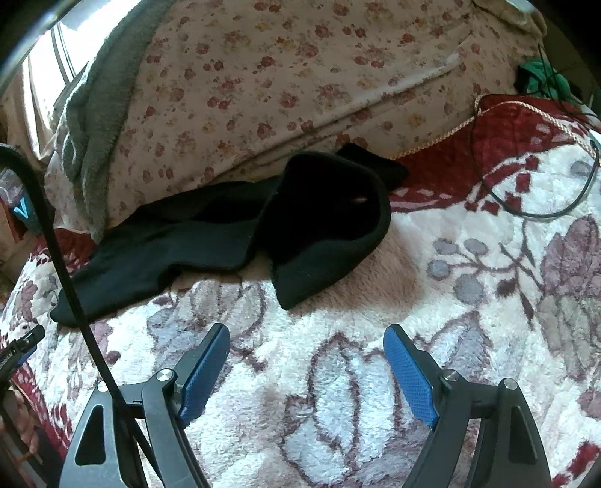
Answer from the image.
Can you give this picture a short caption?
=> A gripper reaches toward a black garment lying on a fluffy floral blanket.
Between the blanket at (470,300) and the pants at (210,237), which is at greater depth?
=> The pants.
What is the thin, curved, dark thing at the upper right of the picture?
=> A looped cable
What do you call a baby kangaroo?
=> A joey
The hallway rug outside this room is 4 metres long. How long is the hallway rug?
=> The hallway rug is 4 metres long.
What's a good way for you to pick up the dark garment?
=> Pinch a raised fold and lift
